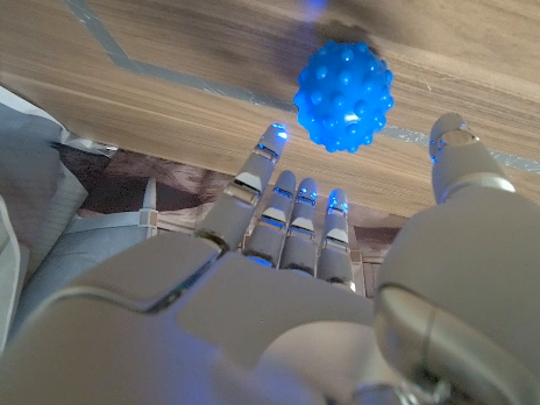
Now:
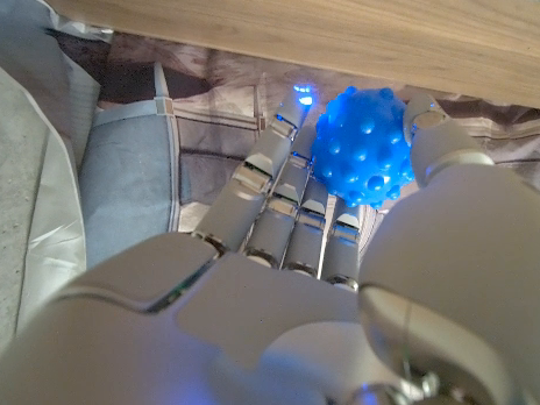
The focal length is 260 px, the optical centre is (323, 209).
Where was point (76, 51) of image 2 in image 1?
[75, 162]
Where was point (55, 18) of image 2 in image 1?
[65, 134]
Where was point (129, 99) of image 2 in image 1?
[113, 209]
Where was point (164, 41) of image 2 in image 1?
[164, 160]
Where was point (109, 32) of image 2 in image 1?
[114, 149]
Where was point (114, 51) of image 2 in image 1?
[113, 165]
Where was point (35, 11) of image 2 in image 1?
[47, 128]
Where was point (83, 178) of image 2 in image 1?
[27, 291]
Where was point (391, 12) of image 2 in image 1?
[375, 160]
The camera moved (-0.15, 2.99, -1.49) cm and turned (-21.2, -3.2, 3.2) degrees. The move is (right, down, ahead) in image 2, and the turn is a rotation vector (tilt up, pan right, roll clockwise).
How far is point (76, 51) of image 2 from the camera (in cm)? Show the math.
In image 1: (75, 162)
Lens distortion: small, but non-square pixels can throw off triangulation
Depth ≈ 45.0 cm
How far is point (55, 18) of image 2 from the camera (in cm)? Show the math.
In image 1: (65, 134)
Lens distortion: small, but non-square pixels can throw off triangulation
Depth ≈ 41.2 cm
